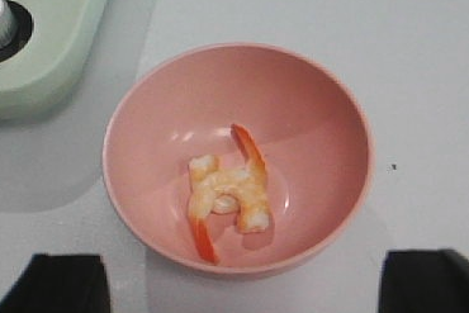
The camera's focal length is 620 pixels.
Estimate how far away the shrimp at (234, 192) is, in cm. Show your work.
Actual size ≈ 4.3 cm
Opposite edges: (190, 196), (267, 190)
Size in the image = √((267 - 190)² + (196 - 190)²) = 77 px
Distance from the camera = focal length × actual size / size in the image = 620 × 4.3 / 77 = 34.6 cm
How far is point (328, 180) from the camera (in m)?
0.338
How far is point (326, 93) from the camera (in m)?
0.342
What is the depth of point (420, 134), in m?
0.384
